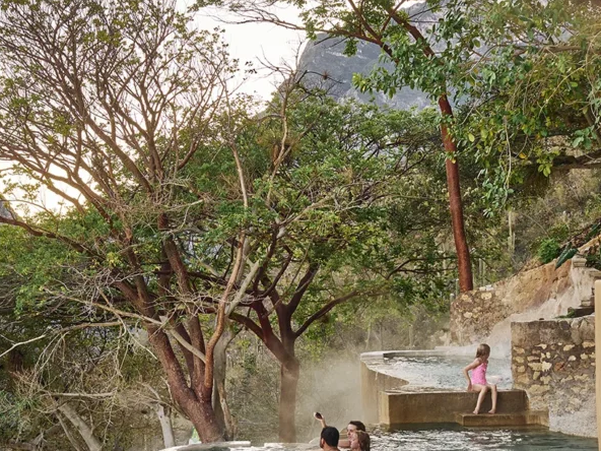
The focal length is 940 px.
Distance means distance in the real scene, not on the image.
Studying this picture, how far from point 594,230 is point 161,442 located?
19.1 meters

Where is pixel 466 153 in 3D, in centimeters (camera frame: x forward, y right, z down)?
(1792, 319, -137)

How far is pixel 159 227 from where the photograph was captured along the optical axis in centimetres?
1706

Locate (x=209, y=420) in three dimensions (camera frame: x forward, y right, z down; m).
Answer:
(17.34, -1.67, 3.59)

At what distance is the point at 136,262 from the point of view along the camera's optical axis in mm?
17575

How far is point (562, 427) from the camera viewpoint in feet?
34.5

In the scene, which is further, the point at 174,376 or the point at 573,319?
the point at 174,376

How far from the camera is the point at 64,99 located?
17.1 meters

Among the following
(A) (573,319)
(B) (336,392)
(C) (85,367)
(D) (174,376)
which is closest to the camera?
(A) (573,319)

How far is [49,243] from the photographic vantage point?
59.8 ft

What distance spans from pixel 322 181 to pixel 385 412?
676cm

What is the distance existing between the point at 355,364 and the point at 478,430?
2613 cm

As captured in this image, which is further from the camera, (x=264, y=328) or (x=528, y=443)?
(x=264, y=328)

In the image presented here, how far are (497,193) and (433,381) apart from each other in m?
3.10

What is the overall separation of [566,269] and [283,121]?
5.87 m

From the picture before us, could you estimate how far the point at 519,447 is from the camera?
9360 mm

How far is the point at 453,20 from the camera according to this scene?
14.6m

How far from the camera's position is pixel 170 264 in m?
18.1

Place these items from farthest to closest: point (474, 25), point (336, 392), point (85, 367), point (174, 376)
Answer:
point (336, 392) > point (85, 367) > point (174, 376) > point (474, 25)

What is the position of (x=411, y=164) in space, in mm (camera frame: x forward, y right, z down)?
(21287, 2532, -1397)

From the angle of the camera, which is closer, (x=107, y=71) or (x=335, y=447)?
(x=335, y=447)

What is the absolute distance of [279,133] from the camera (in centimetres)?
1911

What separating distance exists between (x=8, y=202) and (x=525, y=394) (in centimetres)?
1132
